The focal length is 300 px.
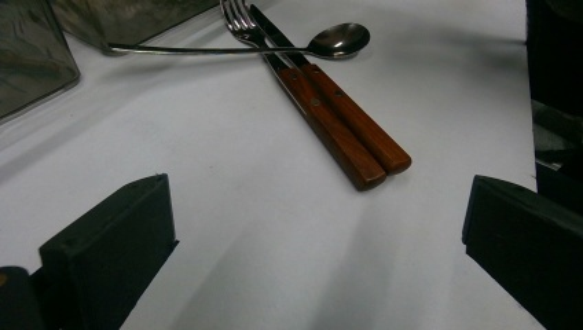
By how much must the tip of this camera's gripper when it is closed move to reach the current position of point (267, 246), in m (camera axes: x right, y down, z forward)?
(-0.020, 0.028, 0.015)

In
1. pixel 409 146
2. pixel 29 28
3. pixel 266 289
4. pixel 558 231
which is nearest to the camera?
pixel 558 231

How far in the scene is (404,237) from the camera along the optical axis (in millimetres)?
143

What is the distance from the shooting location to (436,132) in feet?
0.646

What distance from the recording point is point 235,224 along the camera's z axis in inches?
5.22

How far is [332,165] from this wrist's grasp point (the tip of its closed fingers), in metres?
0.052

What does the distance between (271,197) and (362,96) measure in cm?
10.7

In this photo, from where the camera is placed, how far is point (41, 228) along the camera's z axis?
11.8 cm

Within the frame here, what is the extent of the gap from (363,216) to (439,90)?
14.1 cm

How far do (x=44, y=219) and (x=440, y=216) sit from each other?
18.1 centimetres

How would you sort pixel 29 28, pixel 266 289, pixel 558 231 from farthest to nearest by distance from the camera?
pixel 29 28, pixel 266 289, pixel 558 231

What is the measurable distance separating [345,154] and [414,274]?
6.5 centimetres

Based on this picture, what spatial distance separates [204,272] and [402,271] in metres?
0.085

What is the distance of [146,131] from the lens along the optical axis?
15.8 cm

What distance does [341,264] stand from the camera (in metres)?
0.129

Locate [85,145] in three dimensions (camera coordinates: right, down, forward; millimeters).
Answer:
(-101, -10, 146)

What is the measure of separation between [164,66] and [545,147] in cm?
121.6

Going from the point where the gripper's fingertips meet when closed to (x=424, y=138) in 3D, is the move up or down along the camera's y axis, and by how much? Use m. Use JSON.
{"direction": "up", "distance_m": 0.025}

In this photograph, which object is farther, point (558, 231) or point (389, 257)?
point (389, 257)

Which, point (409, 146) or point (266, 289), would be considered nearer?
point (266, 289)

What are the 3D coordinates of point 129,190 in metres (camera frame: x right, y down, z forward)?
(-0.039, 0.006, 0.071)

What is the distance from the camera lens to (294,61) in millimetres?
211

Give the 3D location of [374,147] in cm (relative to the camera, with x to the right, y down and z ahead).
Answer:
(4.4, -0.9, 15.8)

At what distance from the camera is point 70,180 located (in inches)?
5.24

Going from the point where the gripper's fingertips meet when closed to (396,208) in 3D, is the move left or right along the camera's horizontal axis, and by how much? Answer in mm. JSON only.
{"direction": "right", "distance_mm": 44}

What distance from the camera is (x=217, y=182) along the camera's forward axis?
0.145 m

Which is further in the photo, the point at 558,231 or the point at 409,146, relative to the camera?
the point at 409,146
